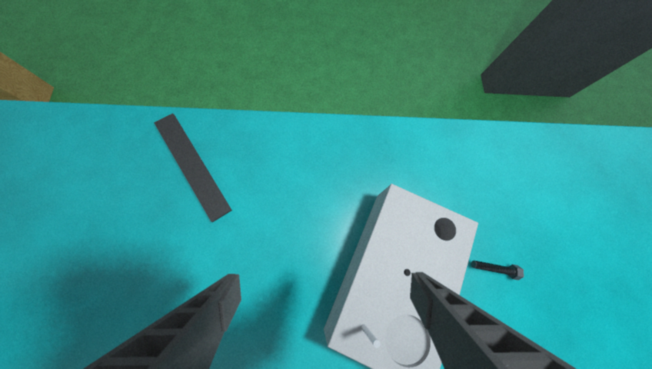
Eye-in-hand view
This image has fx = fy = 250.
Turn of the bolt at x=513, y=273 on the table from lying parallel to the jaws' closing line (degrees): 11
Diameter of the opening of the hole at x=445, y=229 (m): 0.02
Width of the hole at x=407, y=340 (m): 0.03
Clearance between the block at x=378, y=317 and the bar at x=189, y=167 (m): 0.13
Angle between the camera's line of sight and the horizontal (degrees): 74
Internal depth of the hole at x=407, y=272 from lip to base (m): 0.01
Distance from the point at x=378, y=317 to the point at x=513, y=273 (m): 0.15
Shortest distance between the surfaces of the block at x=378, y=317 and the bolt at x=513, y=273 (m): 0.03
